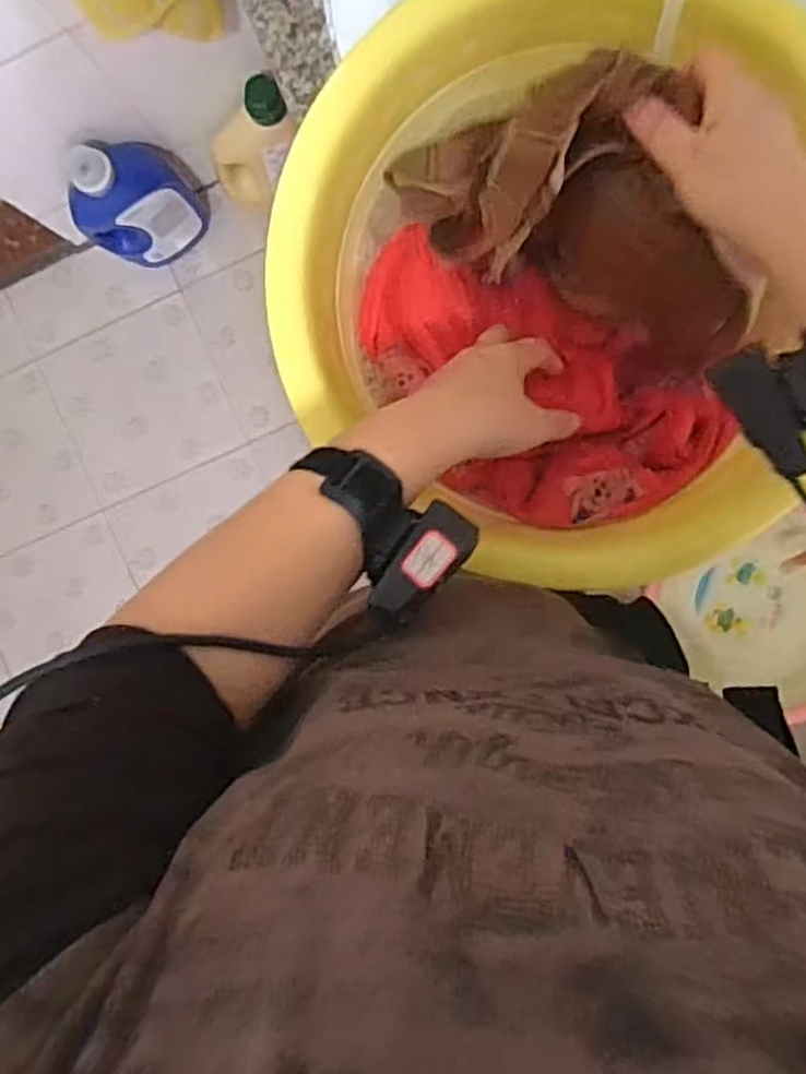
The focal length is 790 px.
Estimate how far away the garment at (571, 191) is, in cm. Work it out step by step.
Edges: (542, 81), (699, 370)
Physical size: about 20.5 cm
Size in pixels = sqrt((699 - 542)^2 + (370 - 81)^2) = 329 px
Depth = focal length * physical size / size in pixels = 790 * 20.5 / 329 = 49.2 cm
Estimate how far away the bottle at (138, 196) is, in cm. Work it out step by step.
Edges: (68, 205), (210, 205)
Physical size: about 22.6 cm
Size in pixels = 210 - 68 = 142 px
Depth = focal length * physical size / size in pixels = 790 * 22.6 / 142 = 125.7 cm
